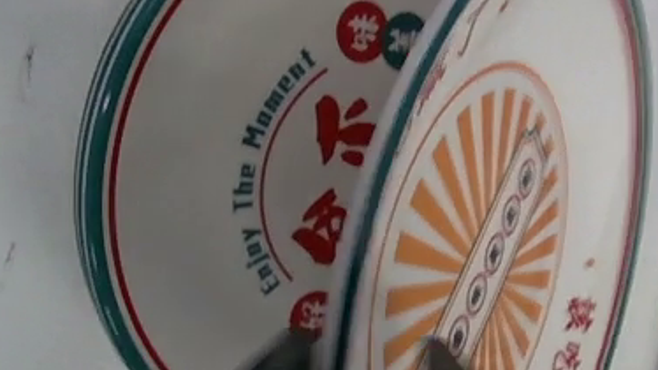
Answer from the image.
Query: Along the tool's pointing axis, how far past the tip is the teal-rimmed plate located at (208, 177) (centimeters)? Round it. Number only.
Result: 6
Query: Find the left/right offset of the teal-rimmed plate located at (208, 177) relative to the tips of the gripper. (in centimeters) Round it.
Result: left 5
